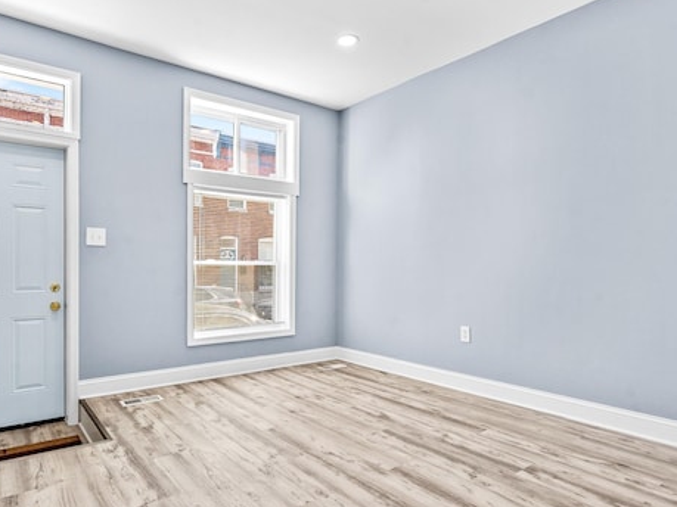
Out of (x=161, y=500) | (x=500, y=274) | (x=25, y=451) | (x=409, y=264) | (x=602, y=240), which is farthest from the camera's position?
(x=409, y=264)

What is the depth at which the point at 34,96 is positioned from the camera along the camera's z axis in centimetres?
346

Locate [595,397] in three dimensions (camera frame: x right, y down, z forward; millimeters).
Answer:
(1808, 1025, 3257)

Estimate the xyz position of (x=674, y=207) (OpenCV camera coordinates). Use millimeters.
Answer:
(2093, -284, 2963)

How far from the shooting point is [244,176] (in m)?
4.66

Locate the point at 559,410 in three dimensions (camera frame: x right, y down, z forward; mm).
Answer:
(1645, 1181, 3418)

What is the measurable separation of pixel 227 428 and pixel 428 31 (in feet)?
11.1

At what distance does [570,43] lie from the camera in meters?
3.50

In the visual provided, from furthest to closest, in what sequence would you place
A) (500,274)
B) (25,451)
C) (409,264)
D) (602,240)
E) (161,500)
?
(409,264) → (500,274) → (602,240) → (25,451) → (161,500)

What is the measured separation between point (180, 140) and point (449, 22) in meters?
2.49

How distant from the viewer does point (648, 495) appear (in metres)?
2.24

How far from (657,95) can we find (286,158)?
3.33 meters

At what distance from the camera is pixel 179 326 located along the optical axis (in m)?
4.14

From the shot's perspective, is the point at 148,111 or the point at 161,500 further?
the point at 148,111

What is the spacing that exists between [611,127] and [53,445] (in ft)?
14.5

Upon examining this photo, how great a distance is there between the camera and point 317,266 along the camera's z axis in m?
5.31

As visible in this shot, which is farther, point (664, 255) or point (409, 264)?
point (409, 264)

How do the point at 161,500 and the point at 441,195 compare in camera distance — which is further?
the point at 441,195

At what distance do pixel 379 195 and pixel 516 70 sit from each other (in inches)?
68.8

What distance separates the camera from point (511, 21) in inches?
142

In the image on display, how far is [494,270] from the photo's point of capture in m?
3.90

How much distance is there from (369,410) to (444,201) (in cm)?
205

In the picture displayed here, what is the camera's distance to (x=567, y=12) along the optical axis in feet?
11.5
